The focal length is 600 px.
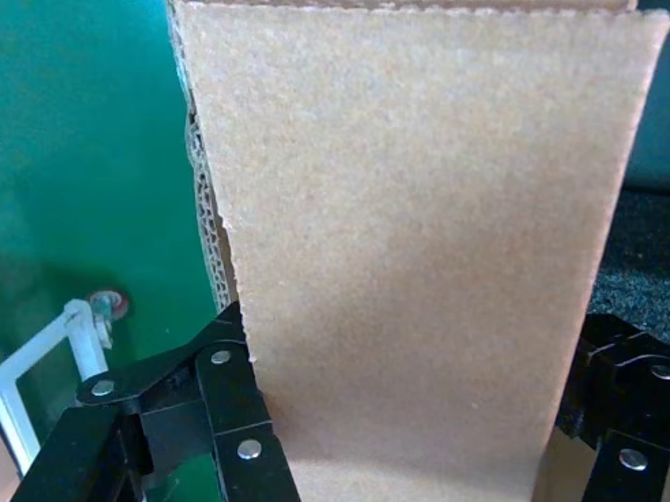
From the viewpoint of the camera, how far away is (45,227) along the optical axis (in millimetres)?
1204

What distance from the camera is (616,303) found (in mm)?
280

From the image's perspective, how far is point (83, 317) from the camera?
1.155 metres

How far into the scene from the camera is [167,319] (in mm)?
1257

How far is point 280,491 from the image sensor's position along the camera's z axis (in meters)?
0.090

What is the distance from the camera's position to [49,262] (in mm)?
1260

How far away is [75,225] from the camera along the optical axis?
1178 millimetres

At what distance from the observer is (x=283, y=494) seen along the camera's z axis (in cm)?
8.9
